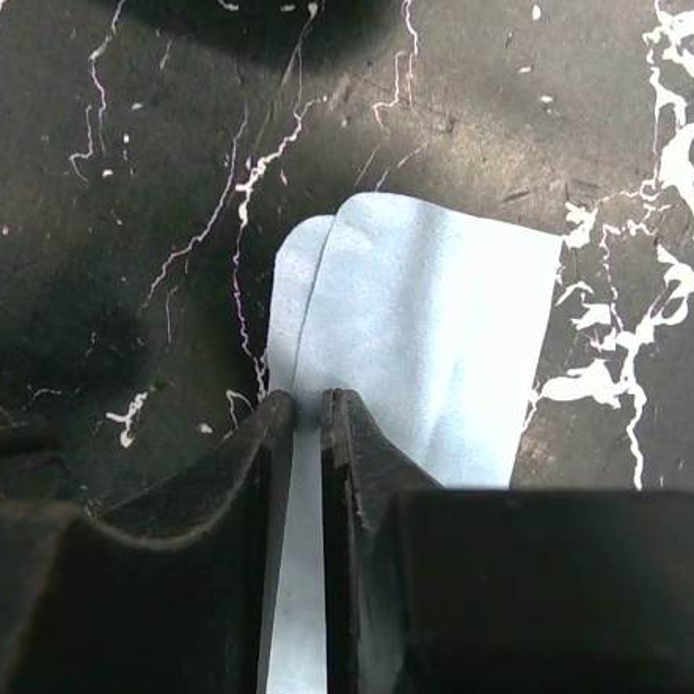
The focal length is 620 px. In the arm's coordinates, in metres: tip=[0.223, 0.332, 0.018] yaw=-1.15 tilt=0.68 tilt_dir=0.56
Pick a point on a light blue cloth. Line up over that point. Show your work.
Light blue cloth: pixel (410, 302)
Going straight down, the gripper lands at: (307, 398)
Gap right in the picture ≈ 0.025 m
Gap up in the picture ≈ 0.023 m
Picture right, in the arm's axes = (cos(yaw), sin(yaw)) = (cos(-1.15), sin(-1.15)) = (0.408, -0.913)
Picture up, in the arm's axes = (-sin(yaw), cos(yaw)) = (0.913, 0.408)
Move = gap right × picture right + gap up × picture up = 0.025 × (0.408, -0.913) + 0.023 × (0.913, 0.408) = (0.031, -0.013) m
Target = tip + move = (0.223, 0.332) + (0.031, -0.013) = (0.254, 0.319) m
Length of the move = √(0.031² + (-0.013)²) = 0.034 m
Already lined up (within 0.02 m)? 0.034 ≥ 0.02, so no
